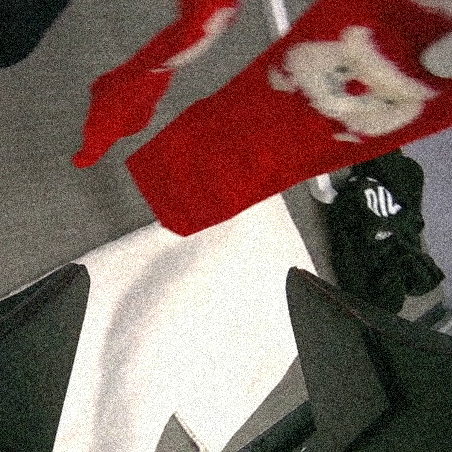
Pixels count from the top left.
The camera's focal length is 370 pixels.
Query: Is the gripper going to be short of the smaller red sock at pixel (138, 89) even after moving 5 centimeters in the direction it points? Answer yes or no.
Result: Yes
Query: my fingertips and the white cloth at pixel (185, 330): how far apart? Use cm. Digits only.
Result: 26.9
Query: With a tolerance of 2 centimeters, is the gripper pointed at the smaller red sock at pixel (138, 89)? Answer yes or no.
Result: No
